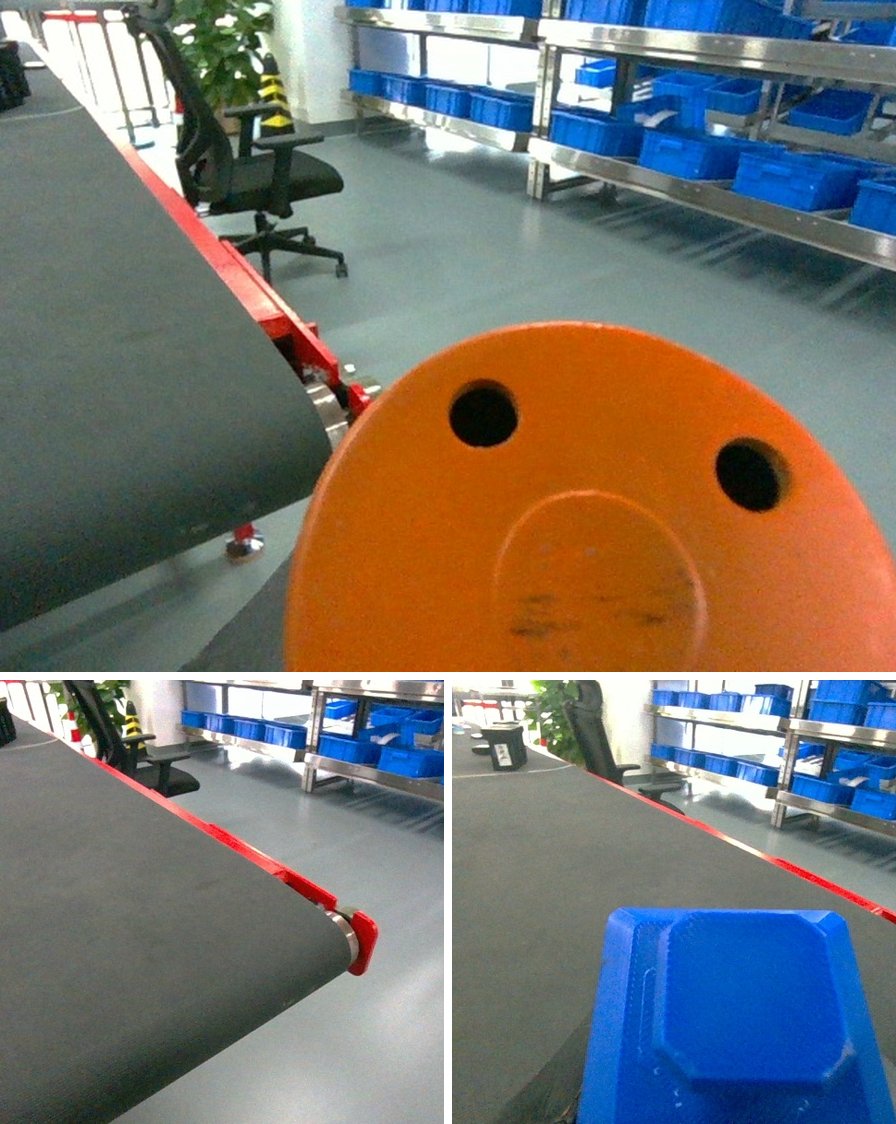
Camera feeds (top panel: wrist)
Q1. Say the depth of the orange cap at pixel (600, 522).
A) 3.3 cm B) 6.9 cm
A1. B

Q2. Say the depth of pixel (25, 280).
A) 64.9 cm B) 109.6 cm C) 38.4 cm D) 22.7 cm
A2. A

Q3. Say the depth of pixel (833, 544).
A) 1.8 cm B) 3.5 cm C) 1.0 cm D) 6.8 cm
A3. D

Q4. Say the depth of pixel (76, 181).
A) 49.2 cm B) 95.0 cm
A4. B

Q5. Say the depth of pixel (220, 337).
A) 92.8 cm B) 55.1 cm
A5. B

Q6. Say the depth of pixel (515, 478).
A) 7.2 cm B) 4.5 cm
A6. A

